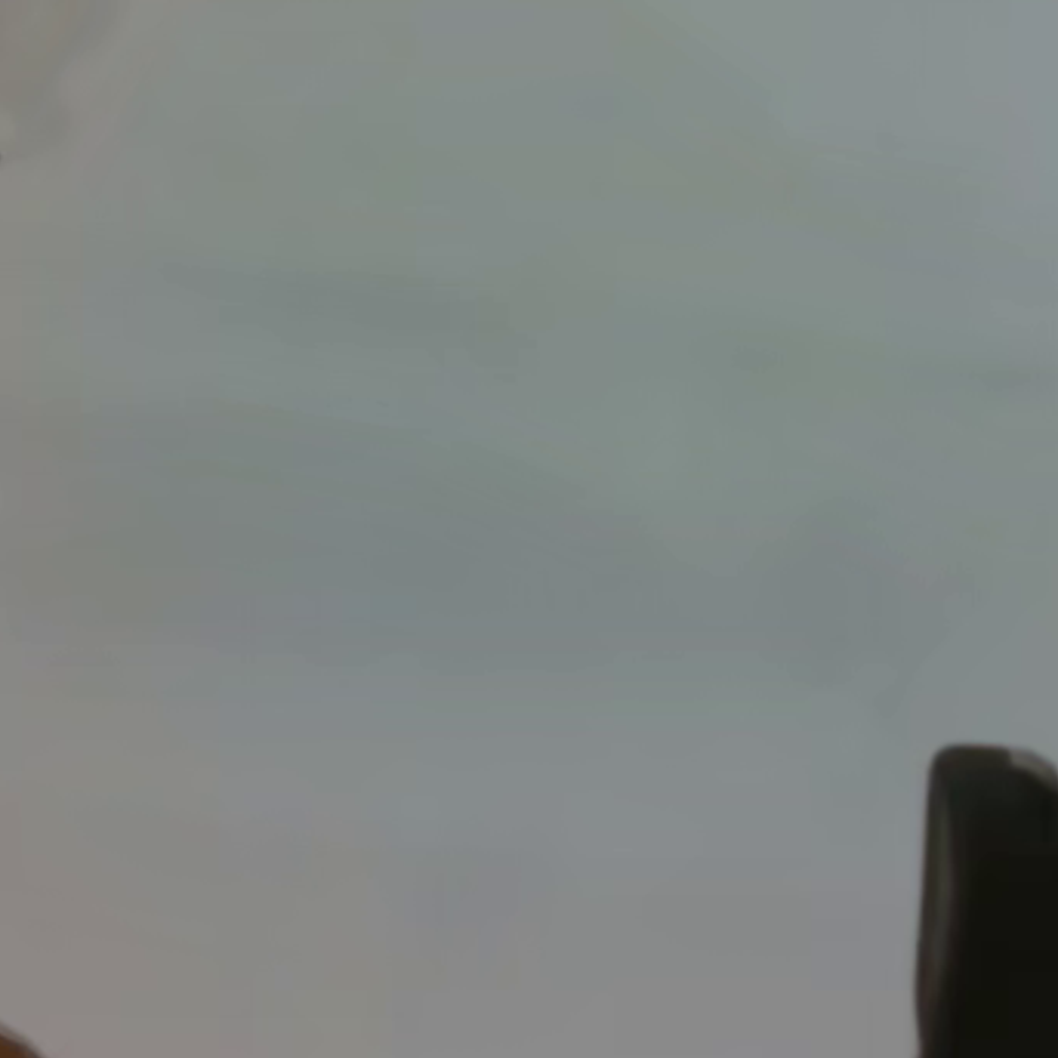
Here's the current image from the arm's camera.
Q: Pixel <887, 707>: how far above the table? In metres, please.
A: 0.000
